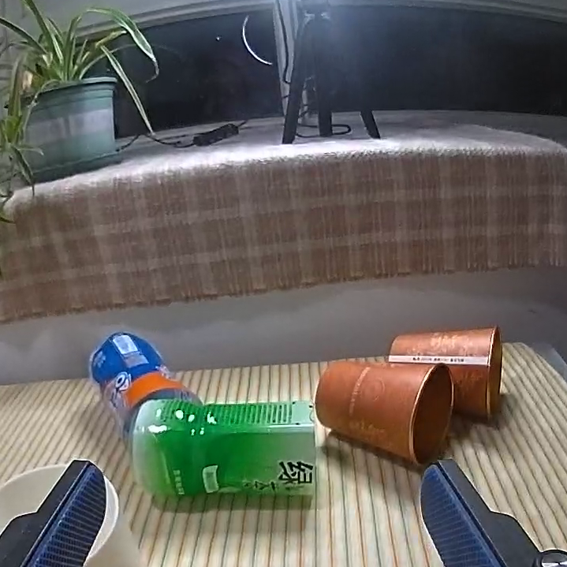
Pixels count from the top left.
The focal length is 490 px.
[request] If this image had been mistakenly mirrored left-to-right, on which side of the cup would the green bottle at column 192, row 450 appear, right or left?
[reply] right
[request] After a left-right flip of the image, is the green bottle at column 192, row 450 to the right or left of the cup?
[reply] right
